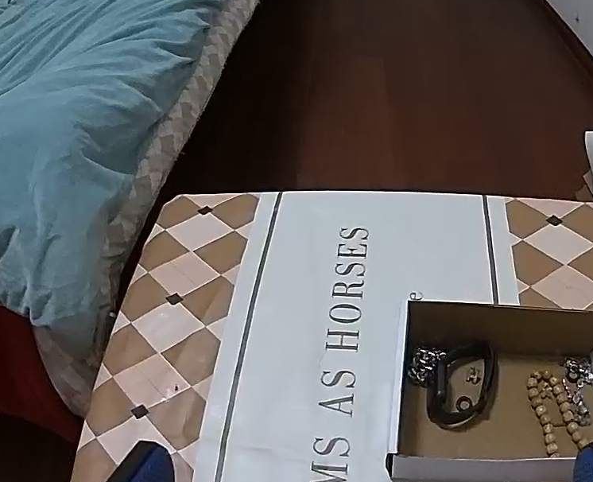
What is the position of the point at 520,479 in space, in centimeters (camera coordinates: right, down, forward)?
(16.0, 17.2, 29.7)

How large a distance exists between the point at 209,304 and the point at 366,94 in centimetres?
116.9

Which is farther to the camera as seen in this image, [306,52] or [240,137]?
[306,52]

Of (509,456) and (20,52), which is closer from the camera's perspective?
(509,456)

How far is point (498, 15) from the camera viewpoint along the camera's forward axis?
1838mm

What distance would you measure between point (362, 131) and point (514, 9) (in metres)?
1.213

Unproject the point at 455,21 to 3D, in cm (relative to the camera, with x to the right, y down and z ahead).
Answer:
(61.3, -92.2, 179.7)

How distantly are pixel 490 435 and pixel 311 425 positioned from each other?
0.475 ft

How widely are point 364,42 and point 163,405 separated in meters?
1.629

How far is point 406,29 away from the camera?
177.9 cm

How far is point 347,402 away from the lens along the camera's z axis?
1.247 feet

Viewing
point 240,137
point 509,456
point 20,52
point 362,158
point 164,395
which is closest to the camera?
point 509,456

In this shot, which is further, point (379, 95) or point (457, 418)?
point (379, 95)

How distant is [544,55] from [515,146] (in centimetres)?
64.0

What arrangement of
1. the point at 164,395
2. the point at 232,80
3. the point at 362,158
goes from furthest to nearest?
the point at 232,80 → the point at 362,158 → the point at 164,395

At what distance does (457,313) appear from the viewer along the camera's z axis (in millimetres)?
354

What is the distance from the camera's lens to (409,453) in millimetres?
342

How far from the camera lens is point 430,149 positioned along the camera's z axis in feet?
4.148

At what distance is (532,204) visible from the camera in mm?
492

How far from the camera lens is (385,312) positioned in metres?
0.431

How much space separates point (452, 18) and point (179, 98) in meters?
1.534

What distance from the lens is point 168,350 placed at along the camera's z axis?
43.8 cm

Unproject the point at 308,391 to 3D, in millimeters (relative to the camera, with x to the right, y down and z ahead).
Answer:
(9, 124, 392)
